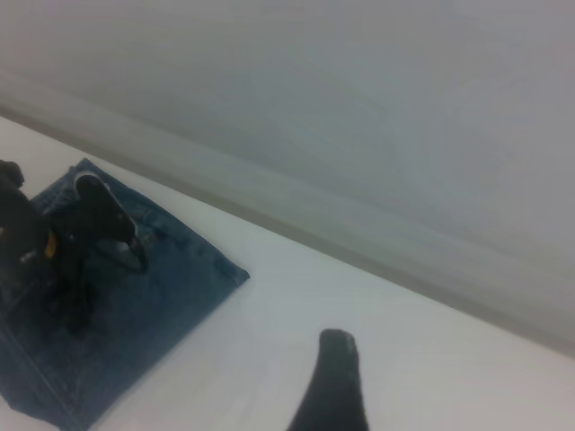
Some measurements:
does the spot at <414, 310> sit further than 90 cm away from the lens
no
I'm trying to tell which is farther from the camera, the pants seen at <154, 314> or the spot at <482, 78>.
the pants seen at <154, 314>
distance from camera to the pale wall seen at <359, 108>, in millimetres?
580 mm
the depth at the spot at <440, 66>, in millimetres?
495 mm
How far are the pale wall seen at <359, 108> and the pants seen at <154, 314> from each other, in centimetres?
33.2 cm
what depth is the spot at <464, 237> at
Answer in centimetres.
70.1 cm
